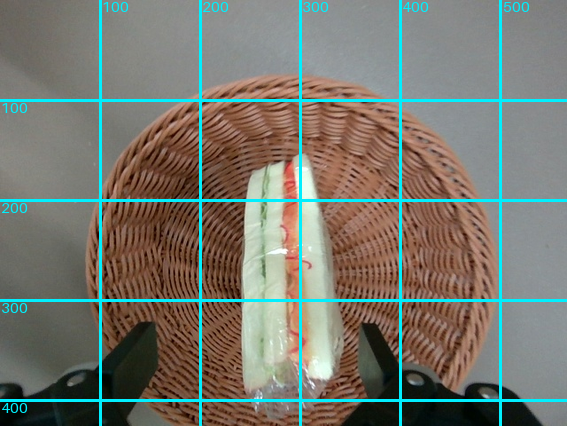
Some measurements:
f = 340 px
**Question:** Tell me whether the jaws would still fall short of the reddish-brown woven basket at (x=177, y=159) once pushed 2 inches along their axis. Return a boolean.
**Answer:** True

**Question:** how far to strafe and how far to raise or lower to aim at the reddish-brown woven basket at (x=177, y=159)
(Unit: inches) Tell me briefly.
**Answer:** The offset is 2.7 inches to the left and 3.1 inches up.

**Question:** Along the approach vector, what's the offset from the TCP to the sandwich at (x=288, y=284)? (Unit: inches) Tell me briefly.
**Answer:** Around 1.3 inches forward.

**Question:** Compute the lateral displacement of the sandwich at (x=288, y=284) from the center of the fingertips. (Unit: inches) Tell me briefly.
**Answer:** Maybe 0.5 inches to the right.

